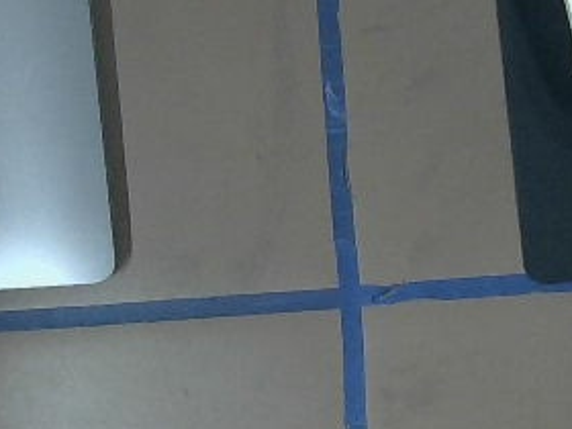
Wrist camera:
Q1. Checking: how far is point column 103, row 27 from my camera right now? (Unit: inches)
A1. 17.3

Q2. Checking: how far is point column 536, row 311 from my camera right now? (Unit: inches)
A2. 17.3

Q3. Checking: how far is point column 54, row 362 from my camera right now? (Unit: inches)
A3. 17.7

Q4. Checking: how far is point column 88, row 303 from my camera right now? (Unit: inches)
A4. 17.6

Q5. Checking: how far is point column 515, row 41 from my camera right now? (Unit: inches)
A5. 17.0

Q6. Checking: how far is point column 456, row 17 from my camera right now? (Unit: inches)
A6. 17.0

